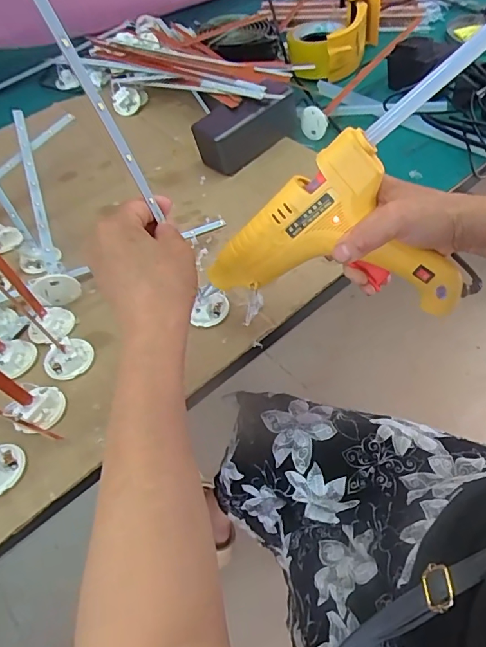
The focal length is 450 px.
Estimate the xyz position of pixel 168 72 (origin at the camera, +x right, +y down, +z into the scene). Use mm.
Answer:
(-93, -339, 655)

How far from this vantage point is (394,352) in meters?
1.23

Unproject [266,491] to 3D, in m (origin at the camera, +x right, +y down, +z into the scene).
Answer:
(0.035, 0.216, 0.567)

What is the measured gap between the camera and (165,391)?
25.0 cm

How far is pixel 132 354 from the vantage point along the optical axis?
0.859 ft

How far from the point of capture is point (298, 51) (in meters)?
0.68

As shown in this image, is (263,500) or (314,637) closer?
(314,637)

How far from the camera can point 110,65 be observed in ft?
2.37

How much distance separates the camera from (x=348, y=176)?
0.31 metres

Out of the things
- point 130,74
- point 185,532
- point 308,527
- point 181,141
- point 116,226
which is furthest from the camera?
point 130,74

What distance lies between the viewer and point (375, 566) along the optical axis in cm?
37.7

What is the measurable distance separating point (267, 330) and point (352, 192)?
0.490ft

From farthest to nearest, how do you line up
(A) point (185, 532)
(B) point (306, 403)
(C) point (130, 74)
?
(C) point (130, 74), (B) point (306, 403), (A) point (185, 532)

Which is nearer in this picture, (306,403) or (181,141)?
(306,403)

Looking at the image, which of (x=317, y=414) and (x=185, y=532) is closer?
(x=185, y=532)

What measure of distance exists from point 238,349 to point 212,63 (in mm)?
456

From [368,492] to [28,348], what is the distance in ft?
1.16

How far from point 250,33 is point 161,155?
0.28 metres

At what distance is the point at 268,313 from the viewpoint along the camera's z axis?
1.370ft

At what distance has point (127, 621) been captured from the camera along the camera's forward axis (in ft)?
0.61

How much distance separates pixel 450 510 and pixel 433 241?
21.2cm

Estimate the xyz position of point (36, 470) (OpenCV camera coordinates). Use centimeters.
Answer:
(-14.8, 11.1, 36.1)

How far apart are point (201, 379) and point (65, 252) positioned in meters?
0.23
